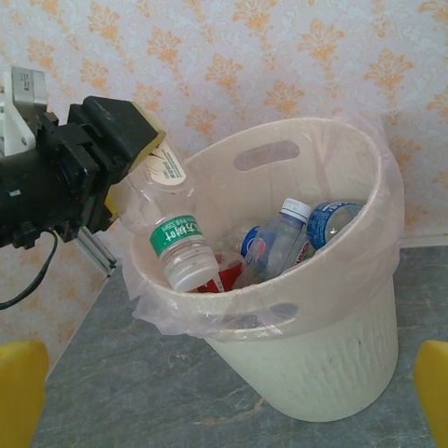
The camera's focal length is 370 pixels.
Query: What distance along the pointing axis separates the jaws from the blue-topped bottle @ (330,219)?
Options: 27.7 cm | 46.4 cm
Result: 27.7 cm
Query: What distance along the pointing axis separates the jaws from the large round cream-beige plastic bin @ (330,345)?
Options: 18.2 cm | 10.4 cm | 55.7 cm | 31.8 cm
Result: 18.2 cm
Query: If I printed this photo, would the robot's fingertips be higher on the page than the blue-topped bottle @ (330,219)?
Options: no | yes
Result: no
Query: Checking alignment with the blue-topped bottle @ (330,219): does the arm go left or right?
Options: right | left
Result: right
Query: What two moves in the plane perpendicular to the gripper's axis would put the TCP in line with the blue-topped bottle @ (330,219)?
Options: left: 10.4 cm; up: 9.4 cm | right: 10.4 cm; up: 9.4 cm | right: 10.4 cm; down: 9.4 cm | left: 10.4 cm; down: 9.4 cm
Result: right: 10.4 cm; down: 9.4 cm
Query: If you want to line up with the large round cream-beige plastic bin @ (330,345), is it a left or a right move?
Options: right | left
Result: right
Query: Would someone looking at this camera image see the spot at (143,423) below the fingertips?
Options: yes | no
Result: yes
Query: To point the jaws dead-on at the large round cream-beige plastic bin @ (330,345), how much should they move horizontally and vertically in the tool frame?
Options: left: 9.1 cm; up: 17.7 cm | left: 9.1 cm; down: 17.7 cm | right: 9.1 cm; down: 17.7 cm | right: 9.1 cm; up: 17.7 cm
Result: right: 9.1 cm; down: 17.7 cm
